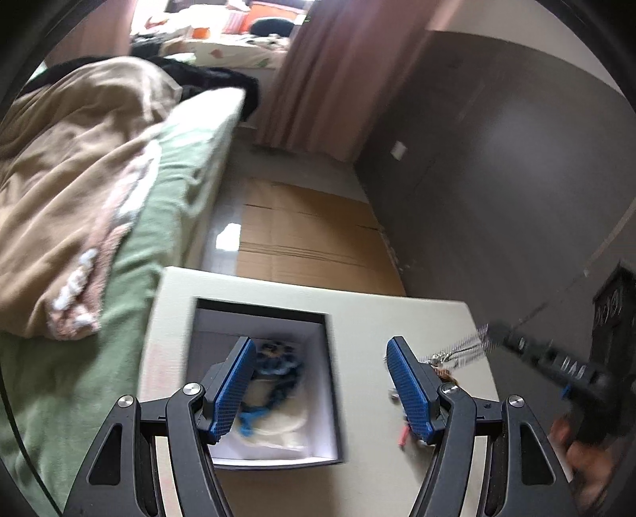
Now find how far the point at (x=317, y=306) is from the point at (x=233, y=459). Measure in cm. 17.8 centimetres
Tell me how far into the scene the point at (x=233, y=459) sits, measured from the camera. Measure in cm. 14.2 centimetres
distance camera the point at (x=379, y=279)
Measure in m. 1.007 metres
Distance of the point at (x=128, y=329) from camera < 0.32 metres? Yes
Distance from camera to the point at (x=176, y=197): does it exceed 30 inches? No
